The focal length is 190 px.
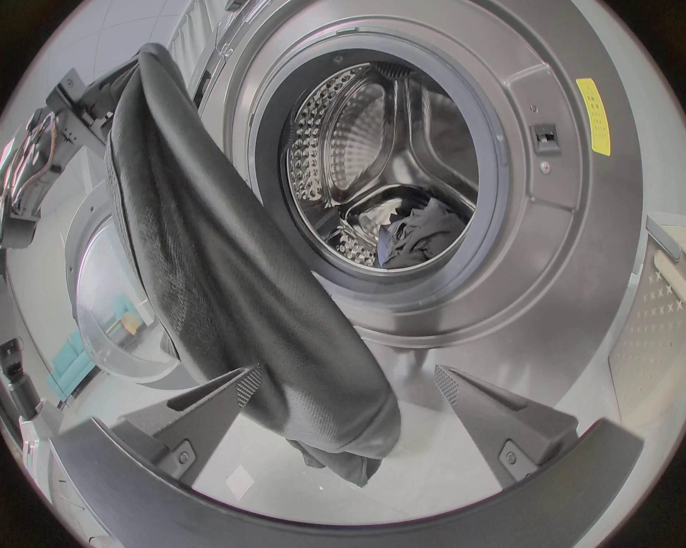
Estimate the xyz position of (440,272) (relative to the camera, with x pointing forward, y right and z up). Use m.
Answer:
(0.179, 0.099, 0.001)

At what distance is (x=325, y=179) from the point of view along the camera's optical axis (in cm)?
51.7

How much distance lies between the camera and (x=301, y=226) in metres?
0.336

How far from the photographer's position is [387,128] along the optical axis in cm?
35.5

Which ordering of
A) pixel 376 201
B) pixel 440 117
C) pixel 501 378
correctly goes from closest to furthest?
pixel 501 378 → pixel 440 117 → pixel 376 201

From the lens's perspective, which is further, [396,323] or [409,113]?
[409,113]

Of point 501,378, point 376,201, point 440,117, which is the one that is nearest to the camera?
point 501,378

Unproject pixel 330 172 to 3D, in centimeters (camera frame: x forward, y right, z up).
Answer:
(50.1, -3.8, 29.3)

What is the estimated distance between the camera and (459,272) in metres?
0.161

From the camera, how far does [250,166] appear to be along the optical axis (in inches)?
9.40

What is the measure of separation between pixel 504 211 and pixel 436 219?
179mm

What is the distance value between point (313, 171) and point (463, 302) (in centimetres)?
48.9

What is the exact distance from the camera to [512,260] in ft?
0.410

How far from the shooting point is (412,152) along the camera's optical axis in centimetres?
35.0

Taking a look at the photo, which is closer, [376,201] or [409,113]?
[409,113]

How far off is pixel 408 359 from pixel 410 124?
18.23 inches

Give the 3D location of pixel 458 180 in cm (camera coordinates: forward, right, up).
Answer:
(33.8, 24.8, 20.0)

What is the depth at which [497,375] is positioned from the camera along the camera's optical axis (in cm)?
18.8

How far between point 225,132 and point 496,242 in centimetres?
39.1

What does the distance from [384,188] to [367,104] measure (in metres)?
0.220

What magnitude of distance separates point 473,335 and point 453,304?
0.165 feet

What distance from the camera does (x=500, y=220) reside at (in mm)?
117

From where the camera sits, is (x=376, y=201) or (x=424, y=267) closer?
(x=424, y=267)
